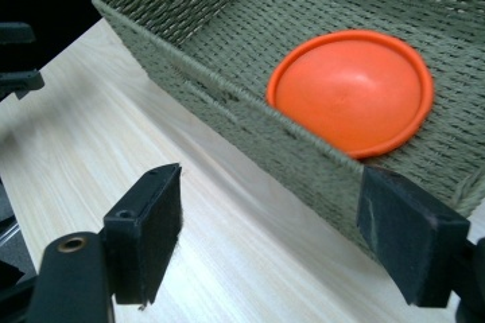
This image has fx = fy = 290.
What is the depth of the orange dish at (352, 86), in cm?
29.0
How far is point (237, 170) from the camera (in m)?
0.30
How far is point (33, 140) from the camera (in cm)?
43.3
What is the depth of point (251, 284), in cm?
24.8
